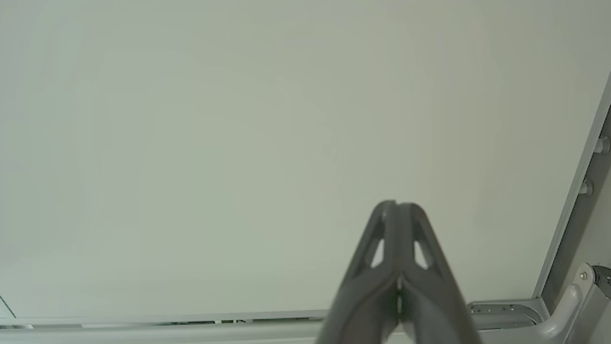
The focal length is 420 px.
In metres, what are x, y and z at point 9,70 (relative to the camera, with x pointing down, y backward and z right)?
(-0.146, -0.670, -0.419)

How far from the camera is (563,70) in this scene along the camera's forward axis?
0.592 m

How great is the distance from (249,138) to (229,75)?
107 mm

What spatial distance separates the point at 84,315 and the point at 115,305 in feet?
0.259

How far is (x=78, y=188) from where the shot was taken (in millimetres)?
779

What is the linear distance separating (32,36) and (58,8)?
0.196ft

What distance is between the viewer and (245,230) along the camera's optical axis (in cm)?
81.2

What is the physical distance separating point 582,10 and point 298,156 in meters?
0.492

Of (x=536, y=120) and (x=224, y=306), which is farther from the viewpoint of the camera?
(x=224, y=306)

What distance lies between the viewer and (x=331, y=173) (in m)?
0.735

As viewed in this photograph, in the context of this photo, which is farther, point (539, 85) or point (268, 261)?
point (268, 261)

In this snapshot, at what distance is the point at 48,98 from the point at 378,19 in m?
0.504

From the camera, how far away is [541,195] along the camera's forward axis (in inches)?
28.41

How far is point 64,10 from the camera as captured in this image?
61.8 cm

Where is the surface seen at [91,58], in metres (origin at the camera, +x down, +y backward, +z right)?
(-0.161, -0.651, -0.299)

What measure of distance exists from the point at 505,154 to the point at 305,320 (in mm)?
550

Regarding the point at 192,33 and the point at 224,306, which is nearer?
the point at 192,33

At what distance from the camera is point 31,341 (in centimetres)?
91.7

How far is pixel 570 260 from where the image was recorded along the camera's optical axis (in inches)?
32.88

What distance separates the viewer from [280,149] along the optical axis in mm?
716

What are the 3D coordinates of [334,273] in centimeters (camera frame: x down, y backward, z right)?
(20.9, -86.0, 6.0)
